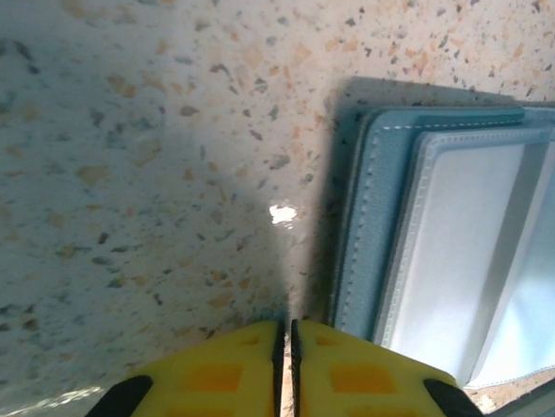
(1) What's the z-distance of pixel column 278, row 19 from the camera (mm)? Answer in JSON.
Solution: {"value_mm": 63}
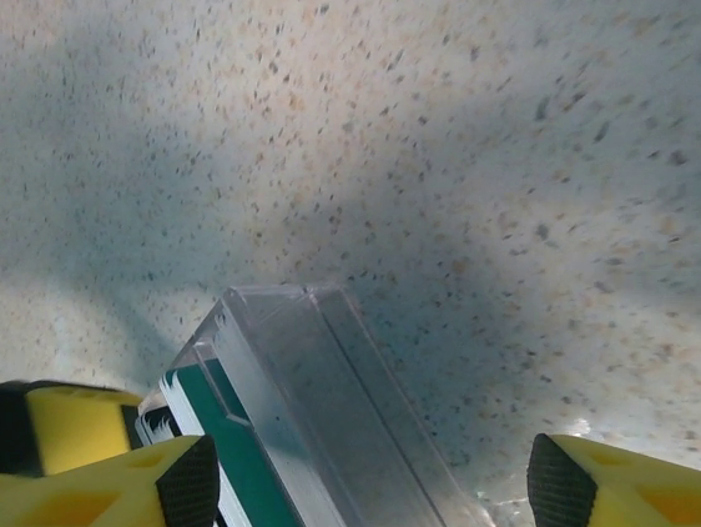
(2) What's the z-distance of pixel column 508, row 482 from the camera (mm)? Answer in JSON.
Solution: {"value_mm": 147}
